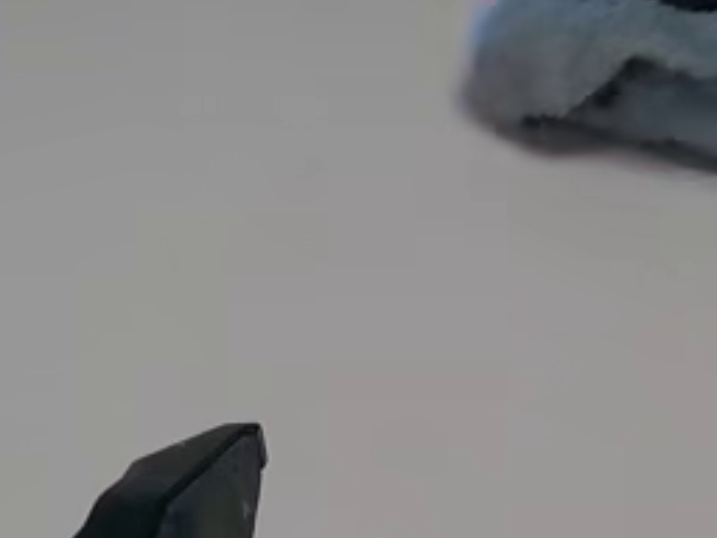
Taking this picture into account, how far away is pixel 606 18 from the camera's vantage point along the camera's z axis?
1.066 ft

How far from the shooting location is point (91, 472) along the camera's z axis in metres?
0.239

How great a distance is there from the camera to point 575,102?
344 millimetres

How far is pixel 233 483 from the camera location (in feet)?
0.372

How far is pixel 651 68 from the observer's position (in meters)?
0.334

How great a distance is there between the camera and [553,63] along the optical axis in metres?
0.338
